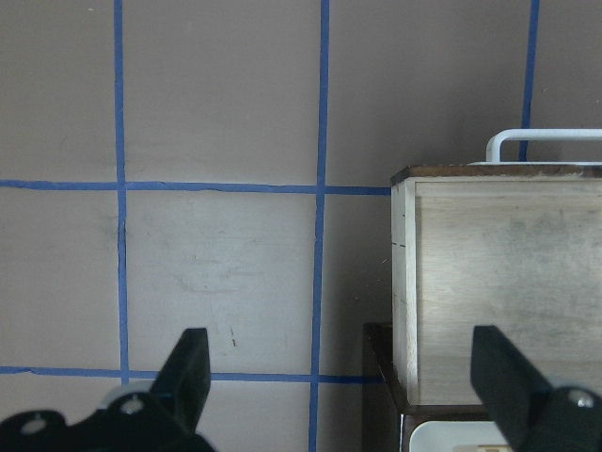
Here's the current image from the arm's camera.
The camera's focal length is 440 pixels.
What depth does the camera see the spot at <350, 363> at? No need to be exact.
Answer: 55 cm
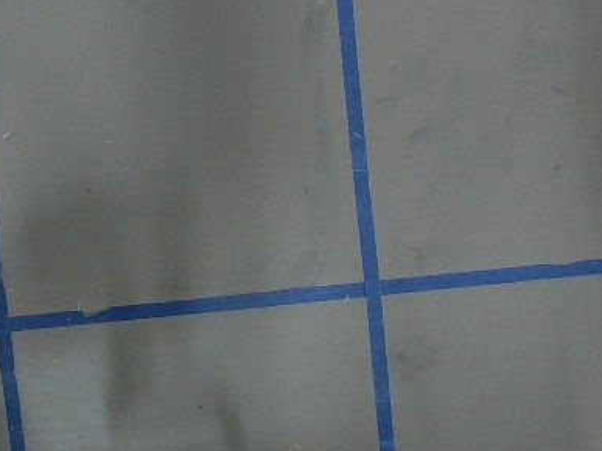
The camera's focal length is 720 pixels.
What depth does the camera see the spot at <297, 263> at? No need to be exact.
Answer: 47 cm
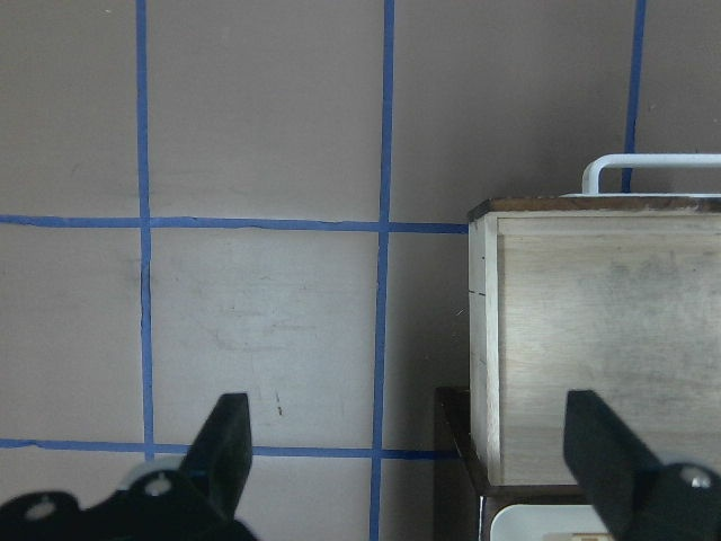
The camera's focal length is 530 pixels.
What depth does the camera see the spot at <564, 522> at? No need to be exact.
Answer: 31 cm
